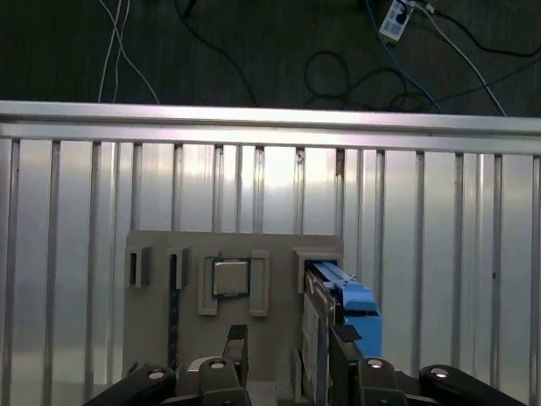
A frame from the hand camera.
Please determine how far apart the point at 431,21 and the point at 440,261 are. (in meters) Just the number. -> 1.18
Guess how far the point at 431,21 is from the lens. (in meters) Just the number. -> 1.21
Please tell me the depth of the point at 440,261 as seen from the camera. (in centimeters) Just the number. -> 35
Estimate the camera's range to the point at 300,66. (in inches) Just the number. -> 47
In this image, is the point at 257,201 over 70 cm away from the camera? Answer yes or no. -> no
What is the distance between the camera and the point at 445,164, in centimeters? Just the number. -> 35
